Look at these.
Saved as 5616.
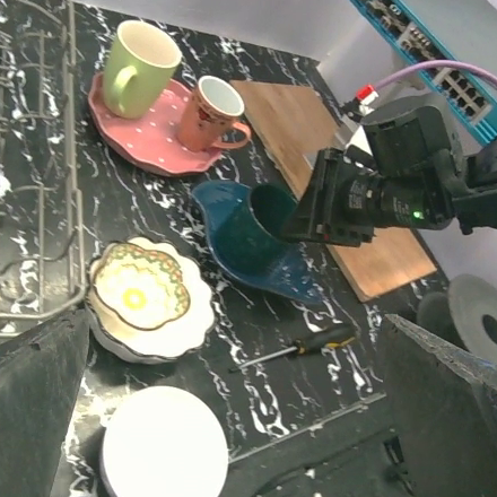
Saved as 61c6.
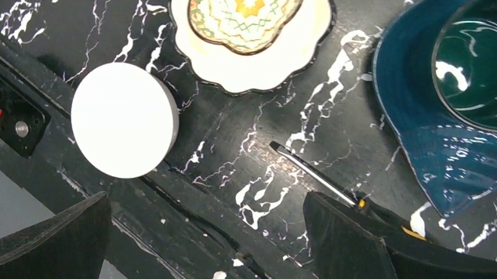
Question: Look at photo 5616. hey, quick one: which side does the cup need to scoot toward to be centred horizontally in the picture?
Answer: right

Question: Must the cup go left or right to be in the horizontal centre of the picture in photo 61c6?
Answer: left

